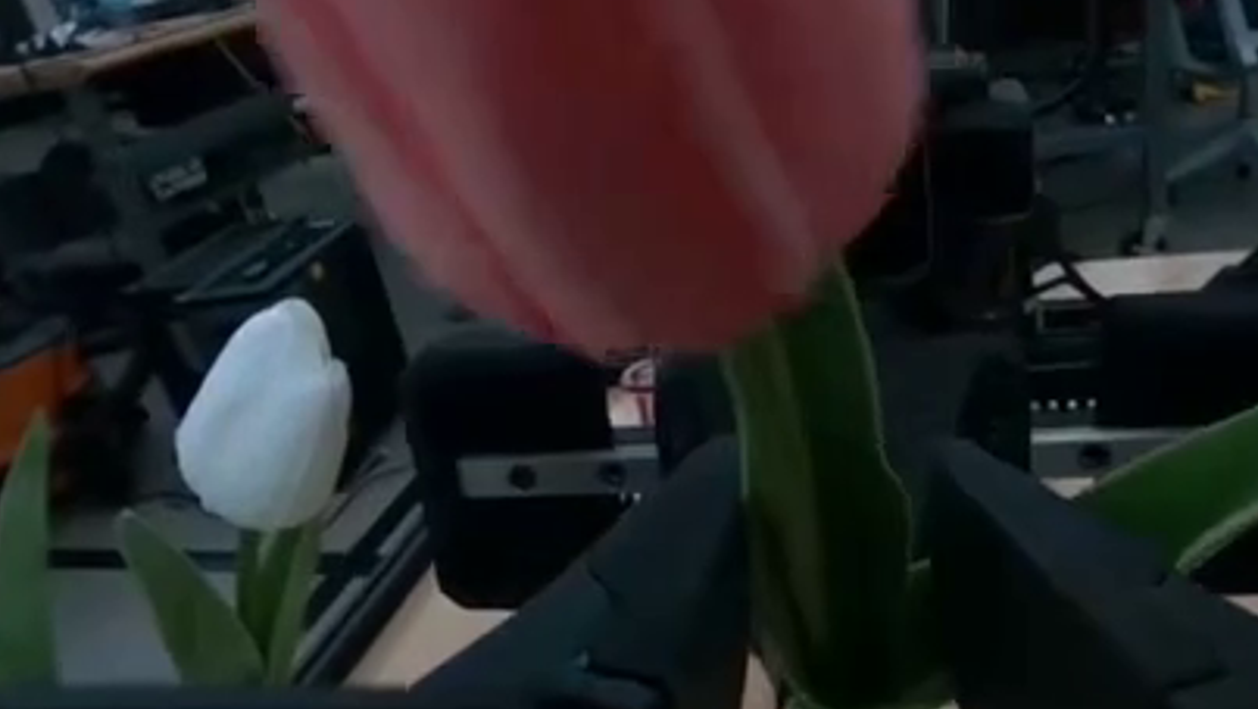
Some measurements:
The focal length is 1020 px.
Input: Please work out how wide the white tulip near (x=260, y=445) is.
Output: 1.3 inches.
